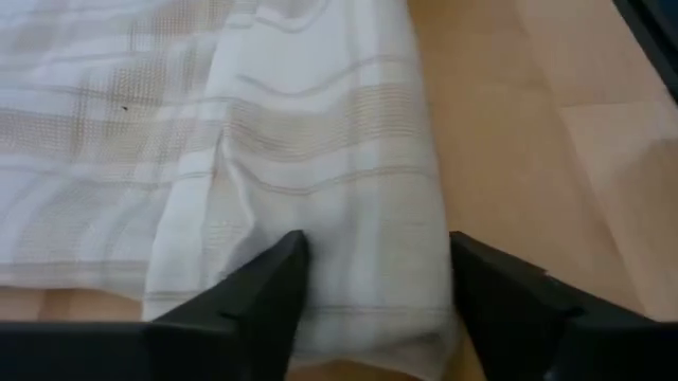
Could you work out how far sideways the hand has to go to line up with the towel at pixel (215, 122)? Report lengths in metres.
left: 0.060 m
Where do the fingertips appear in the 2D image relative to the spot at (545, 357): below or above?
above
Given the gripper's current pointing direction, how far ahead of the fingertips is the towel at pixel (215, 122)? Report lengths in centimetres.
3.9 cm
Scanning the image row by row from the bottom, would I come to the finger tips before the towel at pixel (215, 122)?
yes
